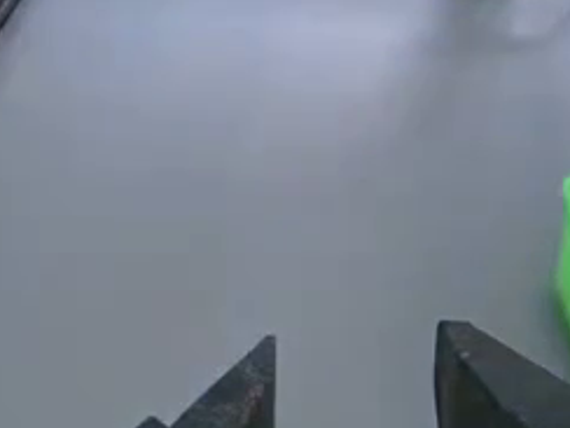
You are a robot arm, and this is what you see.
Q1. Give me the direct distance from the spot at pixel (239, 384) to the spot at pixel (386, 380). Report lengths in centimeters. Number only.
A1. 24.6

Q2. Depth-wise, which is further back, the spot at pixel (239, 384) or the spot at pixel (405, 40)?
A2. spot at pixel (405, 40)

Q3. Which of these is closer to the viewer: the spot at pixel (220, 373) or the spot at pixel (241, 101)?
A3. spot at pixel (220, 373)

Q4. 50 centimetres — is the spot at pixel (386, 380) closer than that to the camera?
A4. yes

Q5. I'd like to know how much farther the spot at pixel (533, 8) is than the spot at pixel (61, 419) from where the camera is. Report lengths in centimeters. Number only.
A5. 30.0

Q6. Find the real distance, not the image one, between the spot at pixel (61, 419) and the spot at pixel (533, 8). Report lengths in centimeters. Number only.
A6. 47.6

